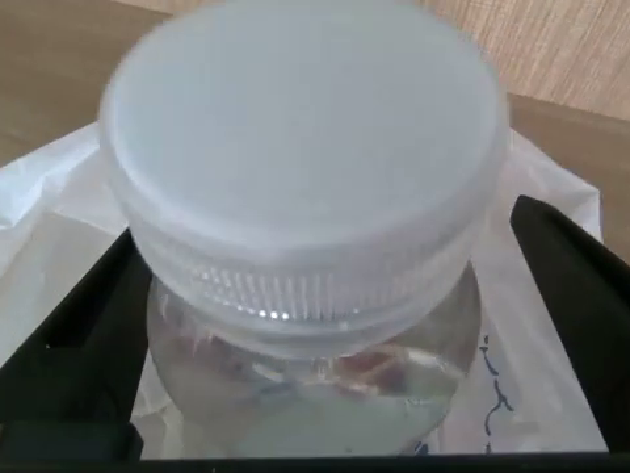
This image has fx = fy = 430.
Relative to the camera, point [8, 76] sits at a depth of 35.9 cm.
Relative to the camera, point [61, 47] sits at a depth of 38.1 cm.
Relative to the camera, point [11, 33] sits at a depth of 39.8 cm.
